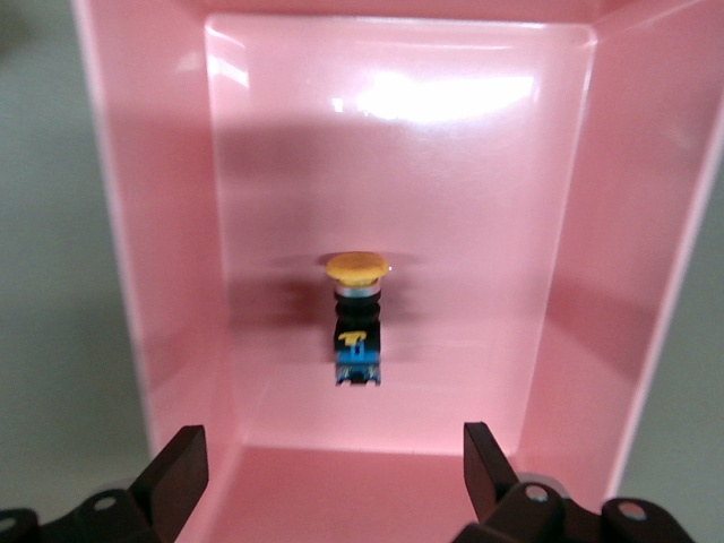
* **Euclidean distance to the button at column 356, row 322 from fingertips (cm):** 11
